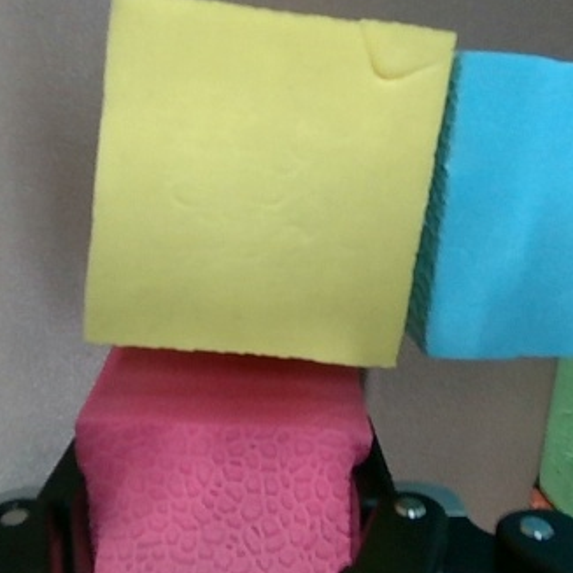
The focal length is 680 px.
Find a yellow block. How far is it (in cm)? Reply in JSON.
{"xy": [265, 153], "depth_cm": 11.7}
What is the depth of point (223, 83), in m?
0.114
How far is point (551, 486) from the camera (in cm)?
19.8
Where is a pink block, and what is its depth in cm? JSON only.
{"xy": [216, 456], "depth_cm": 12.6}
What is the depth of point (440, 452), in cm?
20.4
